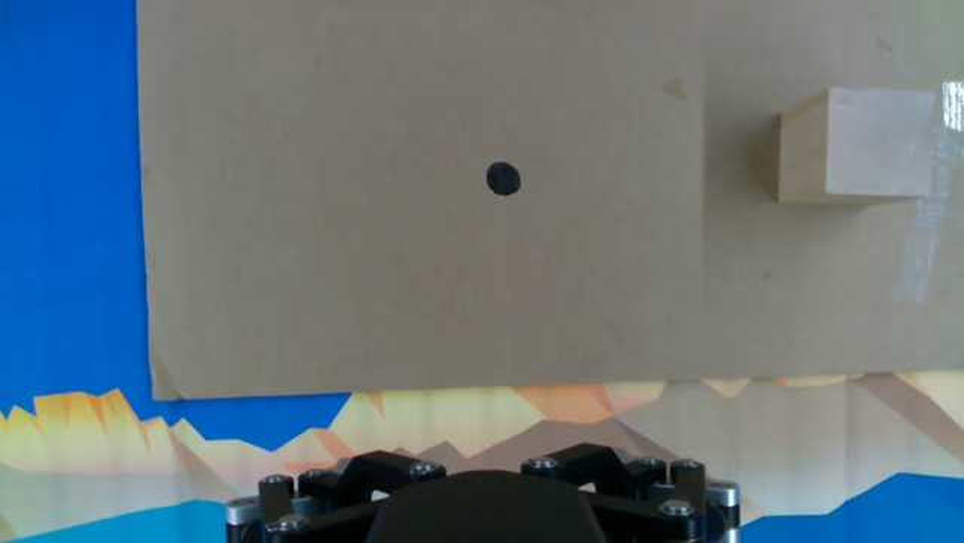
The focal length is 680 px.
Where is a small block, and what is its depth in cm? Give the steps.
Pixel: (851, 147)
Edge pixels: (854, 203), (857, 89)
Span in the image = √((857 - 854)² + (203 - 89)²) = 114 px
True span ≈ 6.2 cm
Depth = focal length × true span / span in the image = 680 × 6.2 / 114 = 37.0 cm
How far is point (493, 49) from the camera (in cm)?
43.5
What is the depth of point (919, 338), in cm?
44.3
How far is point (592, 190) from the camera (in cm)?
43.7
